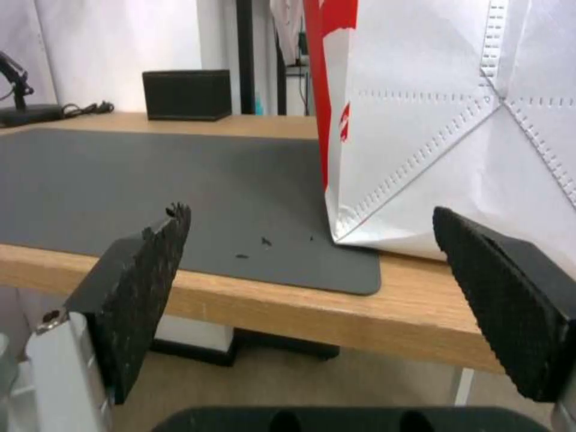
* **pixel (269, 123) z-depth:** 0.74 m.
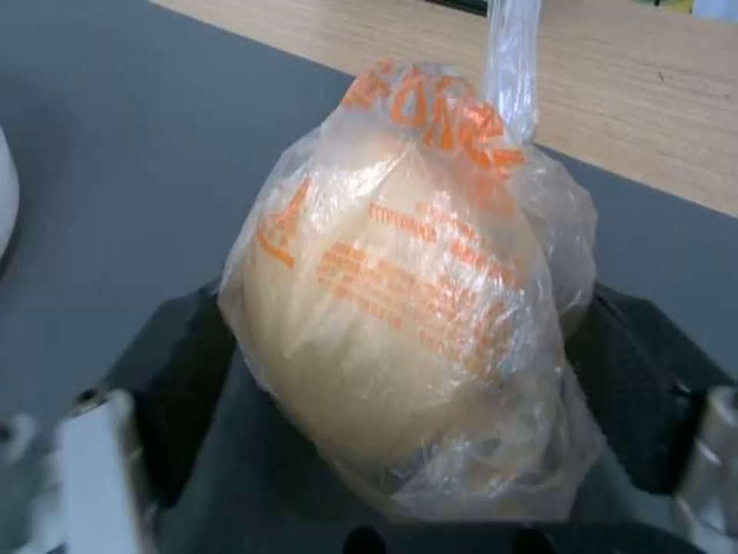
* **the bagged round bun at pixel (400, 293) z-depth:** 0.08 m.
